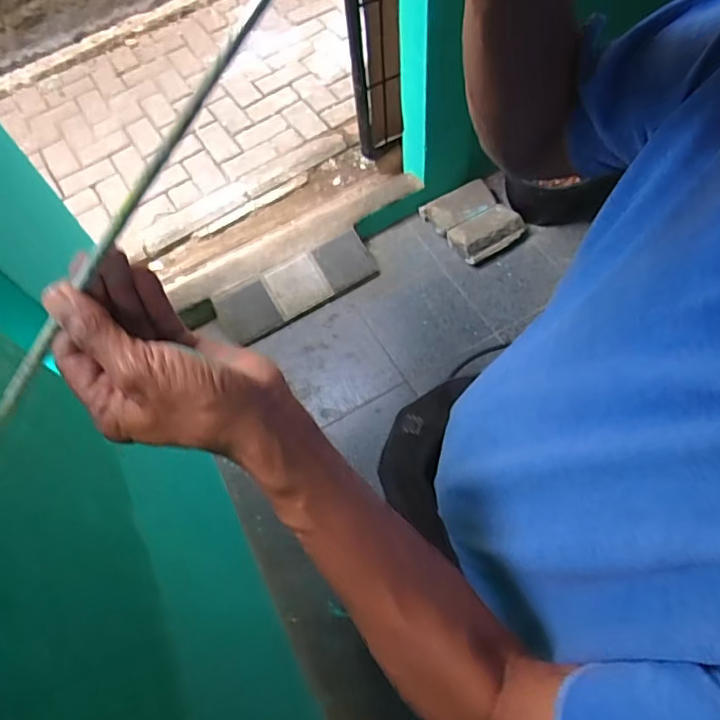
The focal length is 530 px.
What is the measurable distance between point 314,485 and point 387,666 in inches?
4.33

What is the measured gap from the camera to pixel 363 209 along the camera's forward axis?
1.70 metres

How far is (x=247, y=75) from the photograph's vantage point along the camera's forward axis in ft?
7.48

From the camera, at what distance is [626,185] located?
343 mm

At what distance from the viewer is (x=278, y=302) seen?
1660mm

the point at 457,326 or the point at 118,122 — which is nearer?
the point at 457,326

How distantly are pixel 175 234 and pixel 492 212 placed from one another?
1075mm

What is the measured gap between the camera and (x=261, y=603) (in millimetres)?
1165

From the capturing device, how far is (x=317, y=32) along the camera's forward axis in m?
2.31

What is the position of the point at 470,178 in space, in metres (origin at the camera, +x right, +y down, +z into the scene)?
(0.374, -0.616, 1.810)

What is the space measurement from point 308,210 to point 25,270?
38.80 inches

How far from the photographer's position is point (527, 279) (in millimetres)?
1680

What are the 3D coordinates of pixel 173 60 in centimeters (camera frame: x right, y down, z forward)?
(-79.2, -127.0, 226.9)

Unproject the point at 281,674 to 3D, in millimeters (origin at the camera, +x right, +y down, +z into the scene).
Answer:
(-169, 677, 1150)

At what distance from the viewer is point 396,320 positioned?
1.64m

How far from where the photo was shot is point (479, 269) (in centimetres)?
170.3

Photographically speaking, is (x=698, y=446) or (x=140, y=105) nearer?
(x=698, y=446)

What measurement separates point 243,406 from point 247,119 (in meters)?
2.11

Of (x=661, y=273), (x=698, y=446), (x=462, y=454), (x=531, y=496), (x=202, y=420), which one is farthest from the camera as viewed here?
(x=462, y=454)

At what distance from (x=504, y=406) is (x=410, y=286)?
52.12 inches

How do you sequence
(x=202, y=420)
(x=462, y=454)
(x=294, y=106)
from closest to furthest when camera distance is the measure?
(x=202, y=420)
(x=462, y=454)
(x=294, y=106)

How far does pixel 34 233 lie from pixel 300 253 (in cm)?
72.2

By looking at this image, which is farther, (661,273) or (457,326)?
(457,326)
